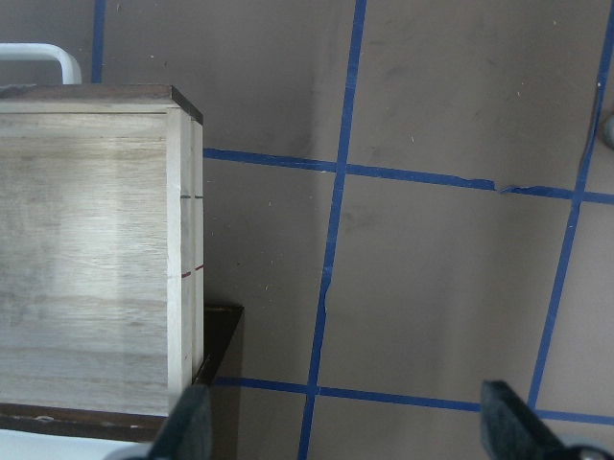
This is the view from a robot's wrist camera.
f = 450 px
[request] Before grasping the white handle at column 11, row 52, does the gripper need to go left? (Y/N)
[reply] Y
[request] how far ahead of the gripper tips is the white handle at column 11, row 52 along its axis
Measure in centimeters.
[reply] Something like 14.6 centimeters.
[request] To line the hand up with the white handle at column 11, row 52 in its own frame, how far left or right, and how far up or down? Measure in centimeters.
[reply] It's 20.9 centimeters to the left and 16.2 centimeters up.
